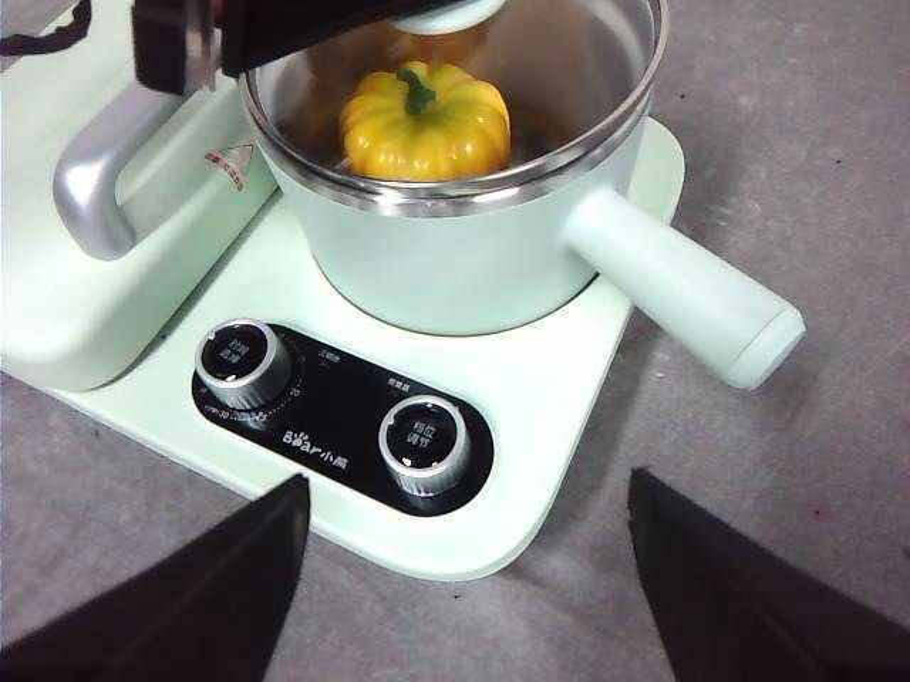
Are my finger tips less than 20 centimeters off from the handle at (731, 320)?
Yes
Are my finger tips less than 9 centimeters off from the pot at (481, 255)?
No
